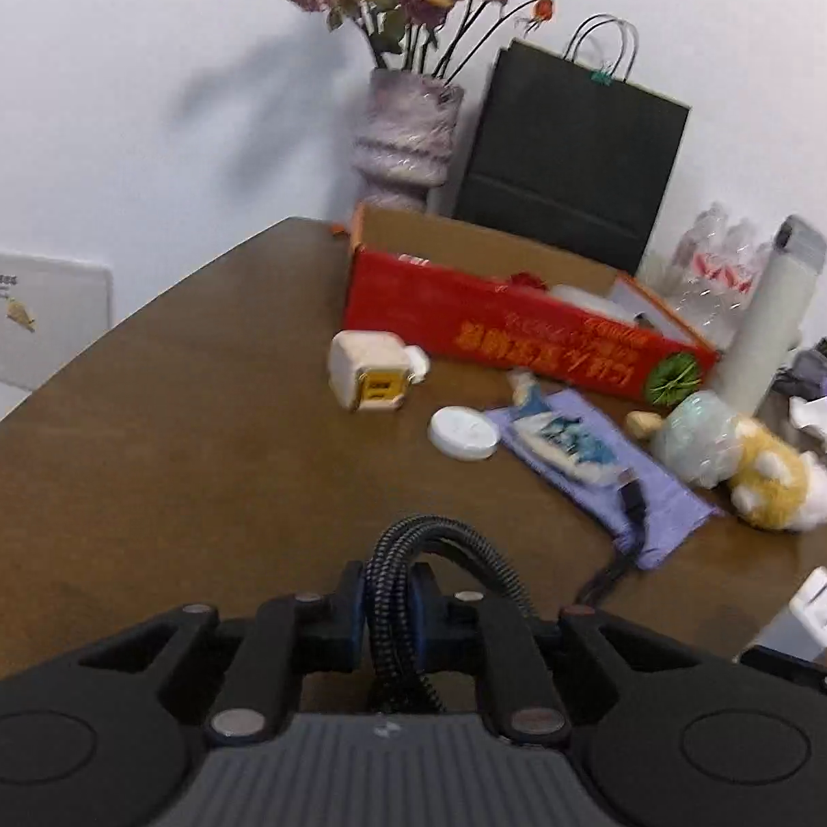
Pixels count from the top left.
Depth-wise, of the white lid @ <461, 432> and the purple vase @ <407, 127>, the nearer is the white lid.
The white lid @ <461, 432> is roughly 0.040 metres across.
